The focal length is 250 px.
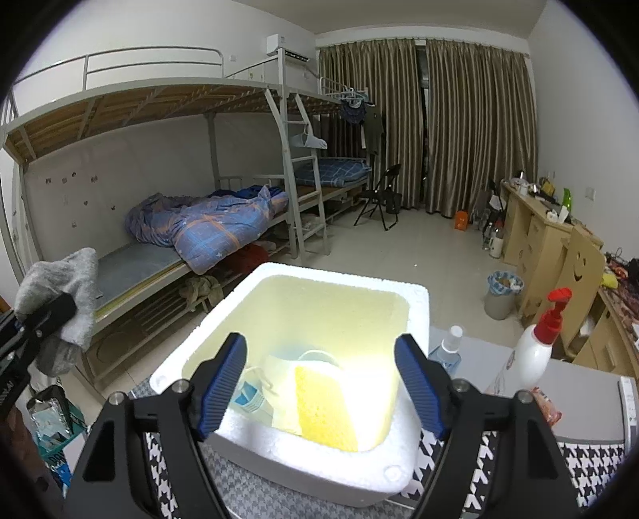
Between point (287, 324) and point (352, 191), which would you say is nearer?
point (287, 324)

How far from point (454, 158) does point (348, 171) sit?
1.503 meters

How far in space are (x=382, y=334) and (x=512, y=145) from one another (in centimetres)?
363.4

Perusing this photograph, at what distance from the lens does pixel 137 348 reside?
112.4cm

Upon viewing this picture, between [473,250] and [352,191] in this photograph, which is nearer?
[473,250]

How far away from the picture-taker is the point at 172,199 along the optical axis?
5.600 ft

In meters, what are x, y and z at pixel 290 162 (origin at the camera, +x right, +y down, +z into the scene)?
(-0.208, -0.763, 1.581)

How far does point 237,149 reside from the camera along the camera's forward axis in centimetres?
240.7

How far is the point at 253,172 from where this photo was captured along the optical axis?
2689 millimetres

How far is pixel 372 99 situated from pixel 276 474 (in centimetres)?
392.6

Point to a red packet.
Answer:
(545, 403)

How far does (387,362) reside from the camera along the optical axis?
0.236 meters

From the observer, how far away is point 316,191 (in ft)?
6.415

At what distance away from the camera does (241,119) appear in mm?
2299

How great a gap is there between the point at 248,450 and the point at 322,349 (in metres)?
0.183

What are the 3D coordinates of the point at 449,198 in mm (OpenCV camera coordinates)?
(1814, -1041, 2994)

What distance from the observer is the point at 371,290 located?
218 millimetres

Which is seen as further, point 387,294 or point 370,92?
point 370,92
